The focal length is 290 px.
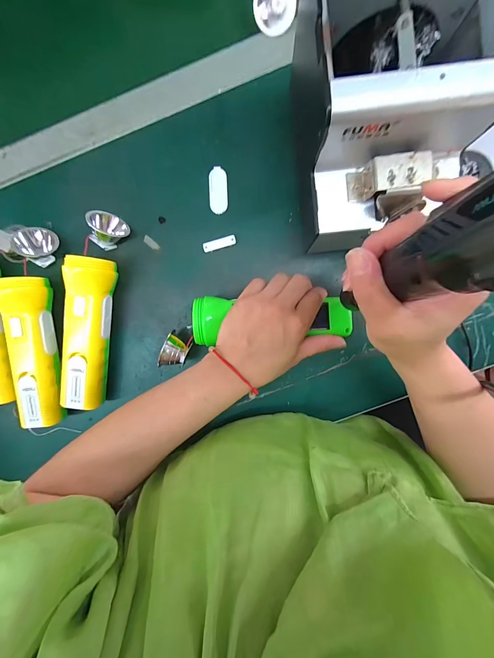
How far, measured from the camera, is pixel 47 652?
0.130 metres

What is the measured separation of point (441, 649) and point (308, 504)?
0.327 feet

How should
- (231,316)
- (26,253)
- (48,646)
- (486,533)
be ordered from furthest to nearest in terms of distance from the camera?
(26,253) → (231,316) → (486,533) → (48,646)

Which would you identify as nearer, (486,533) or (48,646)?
(48,646)

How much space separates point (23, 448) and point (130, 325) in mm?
201

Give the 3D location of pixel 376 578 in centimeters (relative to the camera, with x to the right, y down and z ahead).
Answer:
(7.3, 14.1, 16.5)

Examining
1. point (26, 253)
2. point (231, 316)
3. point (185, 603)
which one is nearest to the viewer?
point (185, 603)

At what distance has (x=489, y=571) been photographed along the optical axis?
170 millimetres

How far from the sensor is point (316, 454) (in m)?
0.250

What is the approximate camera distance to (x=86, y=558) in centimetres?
17.7

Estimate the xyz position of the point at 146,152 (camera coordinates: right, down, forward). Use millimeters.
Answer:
(-116, -204, 338)

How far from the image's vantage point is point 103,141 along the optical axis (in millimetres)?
340

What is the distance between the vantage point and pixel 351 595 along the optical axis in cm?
15.9

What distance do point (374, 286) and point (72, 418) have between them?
37.7cm

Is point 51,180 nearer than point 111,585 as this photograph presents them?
No

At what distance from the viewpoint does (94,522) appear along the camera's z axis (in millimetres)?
207

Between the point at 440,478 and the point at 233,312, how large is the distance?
0.223m

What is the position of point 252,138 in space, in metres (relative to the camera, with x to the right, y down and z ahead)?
(0.006, -0.218, 0.334)

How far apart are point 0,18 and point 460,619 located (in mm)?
1184

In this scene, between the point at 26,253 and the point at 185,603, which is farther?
the point at 26,253

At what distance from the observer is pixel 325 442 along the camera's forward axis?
0.882ft

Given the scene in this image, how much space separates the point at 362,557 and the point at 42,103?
115.3cm

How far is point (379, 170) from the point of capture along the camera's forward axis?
9.05 inches
